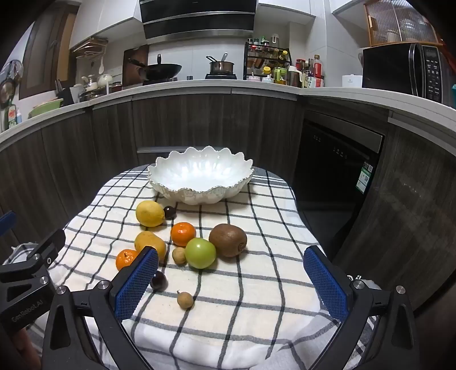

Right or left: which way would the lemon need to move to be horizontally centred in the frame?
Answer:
Right.
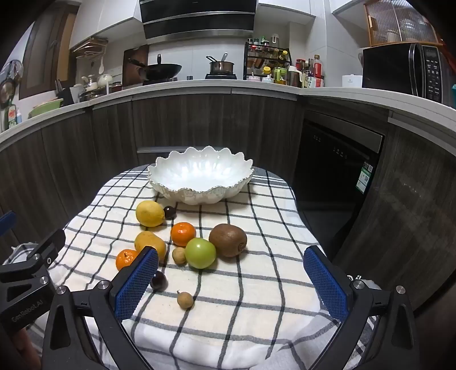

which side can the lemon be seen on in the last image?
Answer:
Left.
